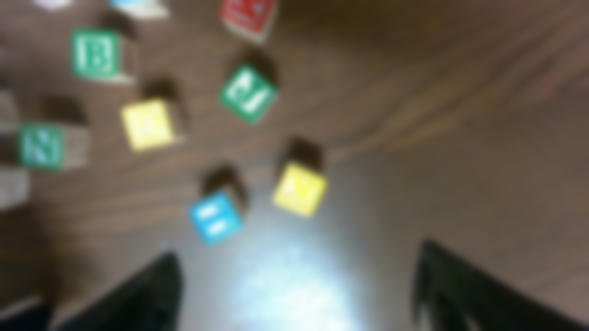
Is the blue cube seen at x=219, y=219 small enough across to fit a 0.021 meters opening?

No.

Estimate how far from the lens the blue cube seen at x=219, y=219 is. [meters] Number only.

0.220

